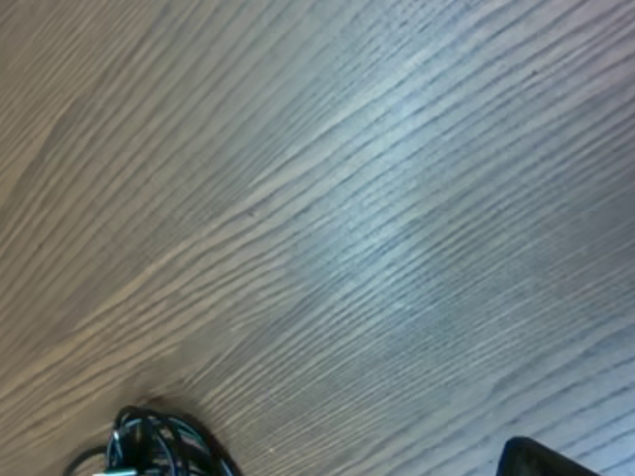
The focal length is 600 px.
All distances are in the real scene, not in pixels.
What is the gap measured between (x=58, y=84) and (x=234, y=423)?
0.254m

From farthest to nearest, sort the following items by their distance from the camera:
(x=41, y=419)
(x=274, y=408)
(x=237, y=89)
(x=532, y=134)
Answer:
(x=41, y=419)
(x=274, y=408)
(x=237, y=89)
(x=532, y=134)

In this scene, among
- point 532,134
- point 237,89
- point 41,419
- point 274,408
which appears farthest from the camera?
point 41,419

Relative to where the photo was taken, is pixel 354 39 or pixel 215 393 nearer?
pixel 354 39

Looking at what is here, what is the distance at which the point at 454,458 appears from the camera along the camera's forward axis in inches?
13.78

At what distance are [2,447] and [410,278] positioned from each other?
13.83 inches

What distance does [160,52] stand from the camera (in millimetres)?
359

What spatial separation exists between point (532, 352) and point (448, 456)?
7.5 centimetres

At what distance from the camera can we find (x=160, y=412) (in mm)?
396

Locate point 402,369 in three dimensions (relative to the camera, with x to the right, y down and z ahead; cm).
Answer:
(4.6, 7.4, 35.0)

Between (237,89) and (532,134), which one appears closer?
(532,134)

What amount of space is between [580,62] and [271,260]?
7.26 inches

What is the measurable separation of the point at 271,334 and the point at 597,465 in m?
0.181

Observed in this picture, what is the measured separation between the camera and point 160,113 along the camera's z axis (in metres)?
0.366

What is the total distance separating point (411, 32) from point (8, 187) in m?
0.291

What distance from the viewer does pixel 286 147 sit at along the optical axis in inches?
13.69

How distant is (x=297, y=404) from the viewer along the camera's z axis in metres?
0.371

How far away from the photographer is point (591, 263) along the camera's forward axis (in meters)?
0.318

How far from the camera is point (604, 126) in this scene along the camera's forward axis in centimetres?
30.7

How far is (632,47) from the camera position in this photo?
11.80 inches

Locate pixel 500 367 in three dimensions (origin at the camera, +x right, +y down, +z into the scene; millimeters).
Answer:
(94, 68, 337)

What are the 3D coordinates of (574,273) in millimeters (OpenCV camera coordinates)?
(123, 17, 321)
